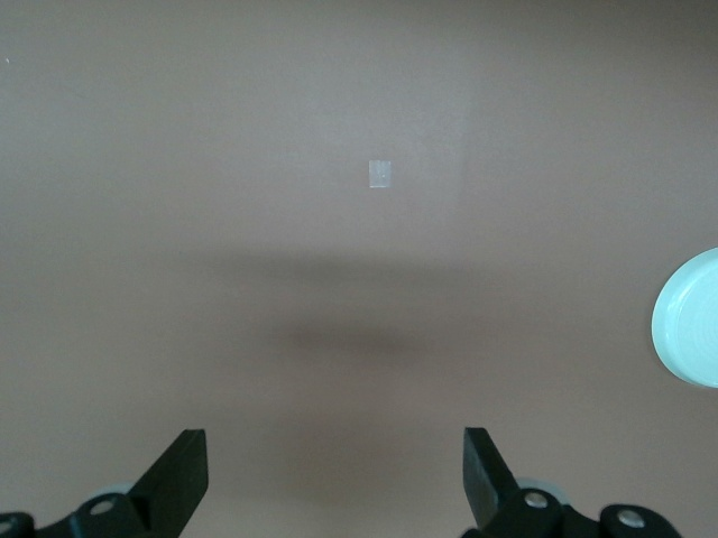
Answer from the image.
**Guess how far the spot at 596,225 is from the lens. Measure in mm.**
505

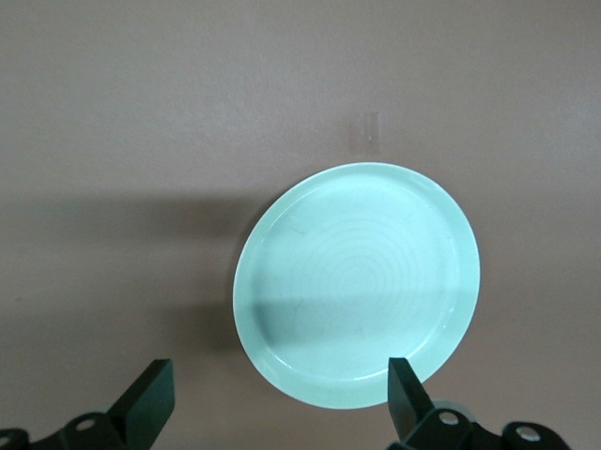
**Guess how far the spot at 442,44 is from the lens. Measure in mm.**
257

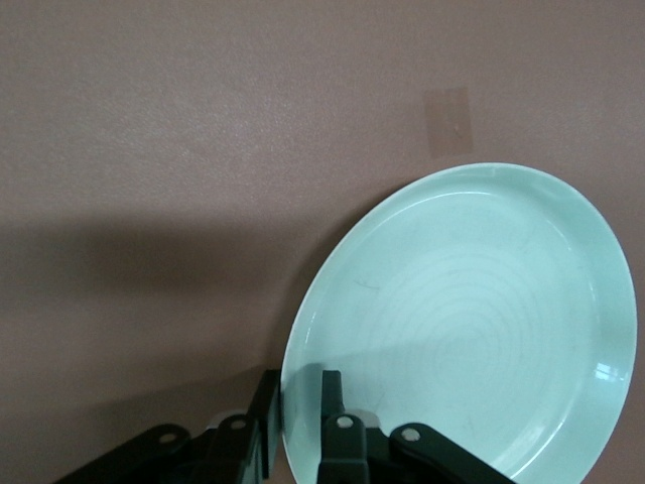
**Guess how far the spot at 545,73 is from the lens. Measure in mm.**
186

